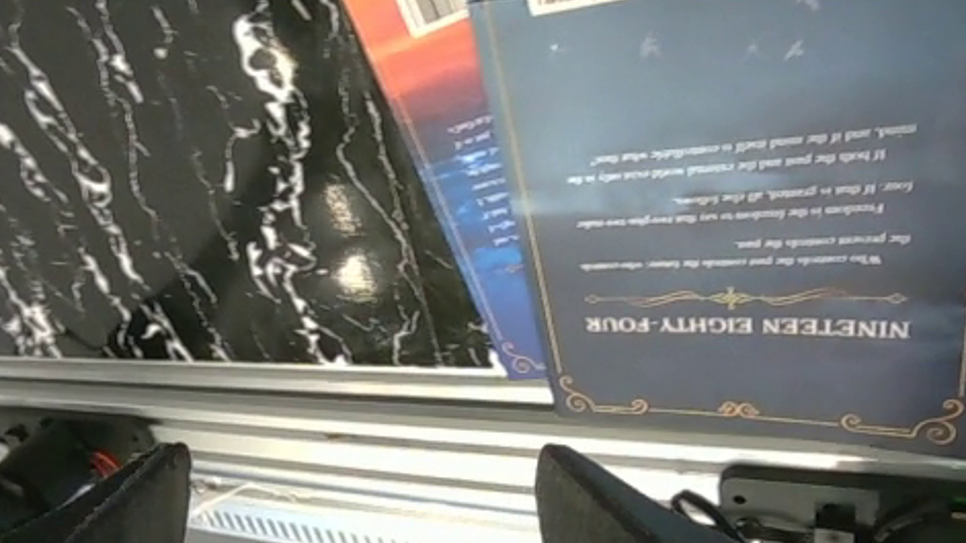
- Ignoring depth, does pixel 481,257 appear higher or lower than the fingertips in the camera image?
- Higher.
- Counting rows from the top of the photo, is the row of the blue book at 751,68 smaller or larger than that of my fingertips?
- Smaller.
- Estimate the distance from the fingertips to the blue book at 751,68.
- 17.2 cm.
